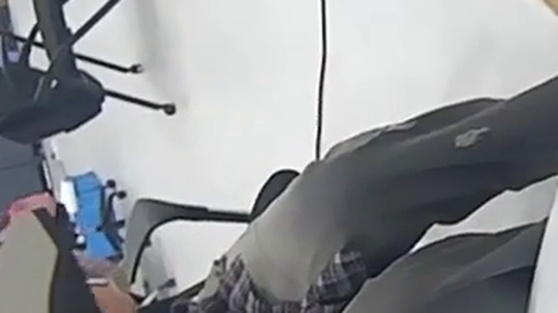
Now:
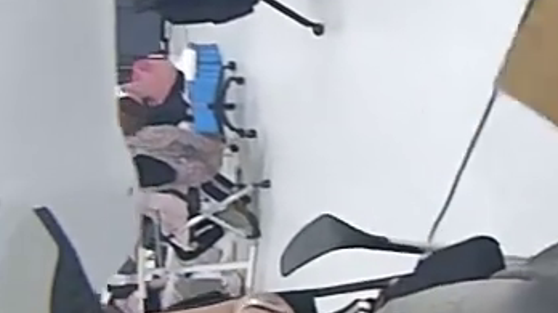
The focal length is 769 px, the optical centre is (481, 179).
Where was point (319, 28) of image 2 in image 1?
[169, 107]
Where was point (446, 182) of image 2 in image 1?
hidden
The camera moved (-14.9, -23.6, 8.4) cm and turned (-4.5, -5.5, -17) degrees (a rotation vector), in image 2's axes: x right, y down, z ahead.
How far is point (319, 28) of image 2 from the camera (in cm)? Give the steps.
Same point in image 1: (169, 107)
Lens distortion: small
Without the rotation = (169, 107) rotated by (4.5, 5.5, 17) degrees = (290, -27)
Shift in y = -27 - 28 = -55 px
Pixels from centre = -27 - 179 = -206 px
Depth = (focal length · move down - pixels from centre · move ahead) / shift = (769 · (-23.6) - (-206) · 8.4) / (-55) = (-18148.4 - (-1730.4)) / (-55) = -16418 / (-55) = 298.5 cm
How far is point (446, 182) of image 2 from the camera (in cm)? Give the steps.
Same point in image 1: hidden, so can't triangulate
Estimated depth ≈ 208.7 cm
